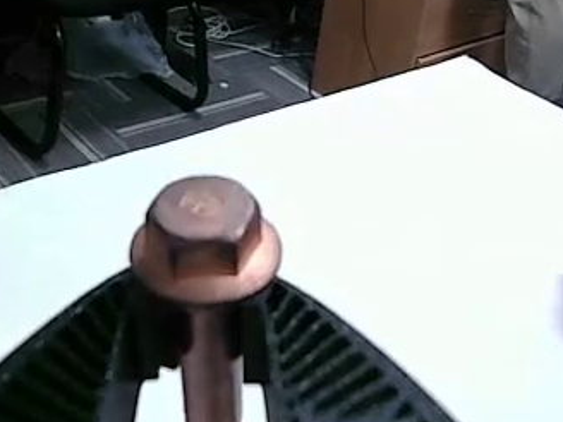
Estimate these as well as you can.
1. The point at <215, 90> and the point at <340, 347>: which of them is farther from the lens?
The point at <215, 90>
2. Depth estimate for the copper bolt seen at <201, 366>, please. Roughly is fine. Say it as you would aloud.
One hundred twenty-nine millimetres
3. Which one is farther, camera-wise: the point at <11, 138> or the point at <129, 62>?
The point at <129, 62>
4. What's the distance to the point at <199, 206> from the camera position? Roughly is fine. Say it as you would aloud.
One hundred twenty millimetres
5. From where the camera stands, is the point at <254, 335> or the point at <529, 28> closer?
The point at <254, 335>
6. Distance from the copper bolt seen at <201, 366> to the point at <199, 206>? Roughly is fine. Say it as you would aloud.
Twenty-eight millimetres
